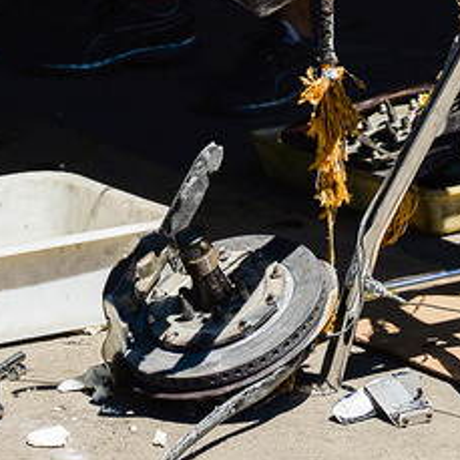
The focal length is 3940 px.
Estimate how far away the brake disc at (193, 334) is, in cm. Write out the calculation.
Opposite edges: (103, 298), (333, 298)
Actual size ≈ 34.2 cm
Apparent size = 333 - 103 = 230 px
Distance = focal length * actual size / apparent size = 3940 * 34.2 / 230 = 585.9 cm
